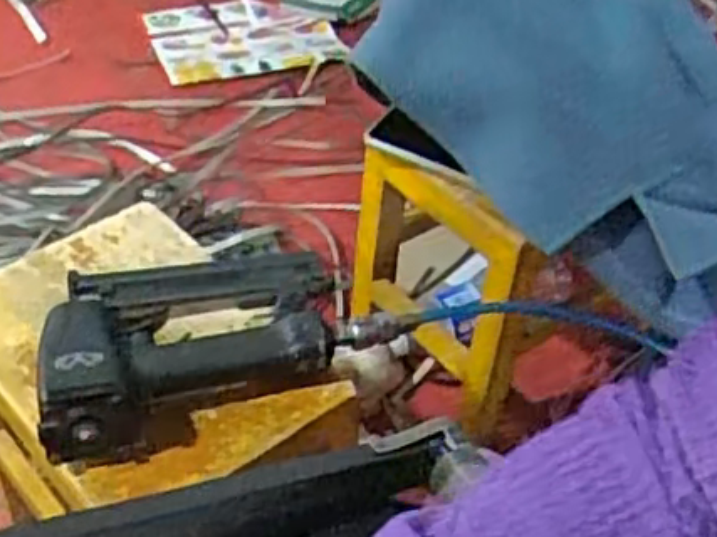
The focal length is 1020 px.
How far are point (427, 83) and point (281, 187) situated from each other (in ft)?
1.48

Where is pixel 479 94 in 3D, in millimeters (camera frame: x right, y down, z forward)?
(100, -144, 852)

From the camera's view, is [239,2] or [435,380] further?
[239,2]

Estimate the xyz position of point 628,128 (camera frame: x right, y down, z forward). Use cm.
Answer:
(21.4, -11.1, 82.2)

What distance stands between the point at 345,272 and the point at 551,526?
80.0cm

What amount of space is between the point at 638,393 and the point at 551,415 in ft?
2.32

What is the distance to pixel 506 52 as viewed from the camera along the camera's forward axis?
2.841ft

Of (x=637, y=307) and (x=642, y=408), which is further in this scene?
(x=637, y=307)

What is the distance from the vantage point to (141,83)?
56.98 inches

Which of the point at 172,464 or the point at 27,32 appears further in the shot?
the point at 27,32

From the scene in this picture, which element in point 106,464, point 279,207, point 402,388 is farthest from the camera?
point 279,207

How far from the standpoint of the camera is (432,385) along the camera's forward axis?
1048 mm

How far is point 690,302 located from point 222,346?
1.337 ft

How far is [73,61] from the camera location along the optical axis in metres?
1.50

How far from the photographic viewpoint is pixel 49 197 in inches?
48.74

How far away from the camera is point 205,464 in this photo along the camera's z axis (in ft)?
2.15

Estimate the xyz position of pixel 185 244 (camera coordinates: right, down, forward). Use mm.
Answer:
(-137, -19, 804)

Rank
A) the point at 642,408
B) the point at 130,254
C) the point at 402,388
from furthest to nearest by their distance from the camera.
the point at 402,388, the point at 130,254, the point at 642,408

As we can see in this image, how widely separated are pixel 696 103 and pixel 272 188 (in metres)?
0.58

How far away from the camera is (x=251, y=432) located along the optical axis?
2.219ft

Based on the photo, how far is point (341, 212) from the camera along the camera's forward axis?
1269mm

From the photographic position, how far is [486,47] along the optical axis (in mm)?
872

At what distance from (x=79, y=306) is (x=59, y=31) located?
0.98m
